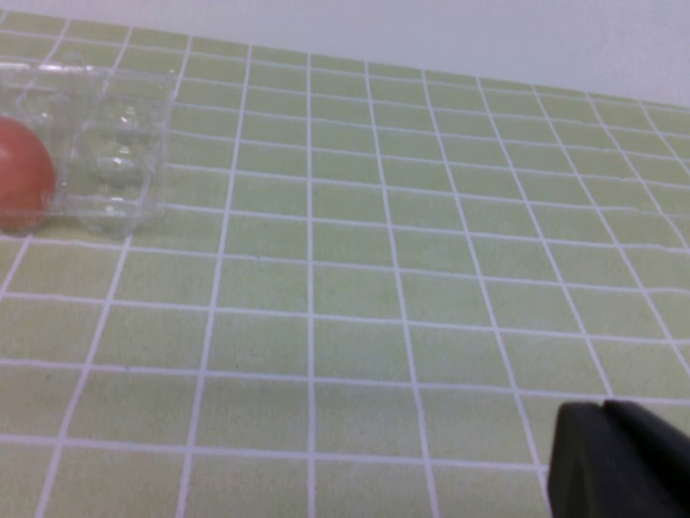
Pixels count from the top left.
<question>Along the optical axis, what's the offset from the spot at pixel (87, 427) to the spot at pixel (256, 134)? Measure in cm.</question>
<answer>17.2</answer>
<question>Along the optical axis, what's the offset from the spot at pixel (256, 167) to the spot at pixel (591, 40)? Measure in cm.</question>
<answer>12.5</answer>
<question>Estimate depth: the spot at pixel (435, 80). Measure in cm.</question>
<answer>52.3</answer>
<question>In this picture, how far from the camera is the spot at pixel (435, 87)? Measure in cm.</question>
<answer>51.4</answer>
<question>Estimate the distance between the camera and the spot at pixel (447, 91). Measure in cm.</question>
<answer>51.3</answer>
